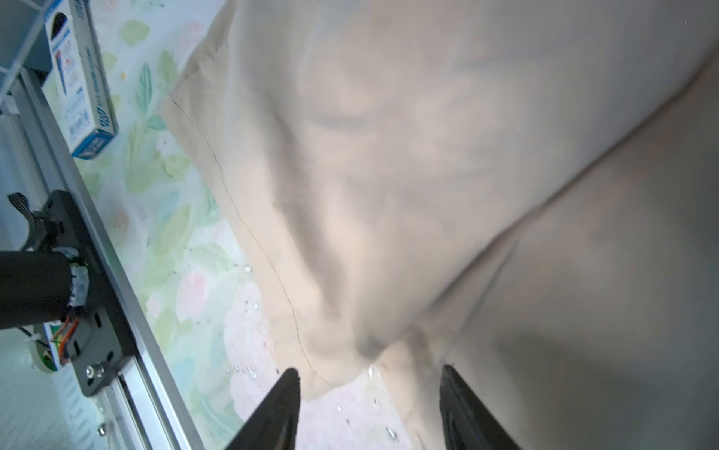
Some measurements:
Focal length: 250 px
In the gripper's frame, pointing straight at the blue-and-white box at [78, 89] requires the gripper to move up.
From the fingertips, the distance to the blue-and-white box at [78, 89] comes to 15.0in.
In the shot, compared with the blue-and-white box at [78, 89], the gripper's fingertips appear lower.
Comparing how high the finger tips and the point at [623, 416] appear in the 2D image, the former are higher.
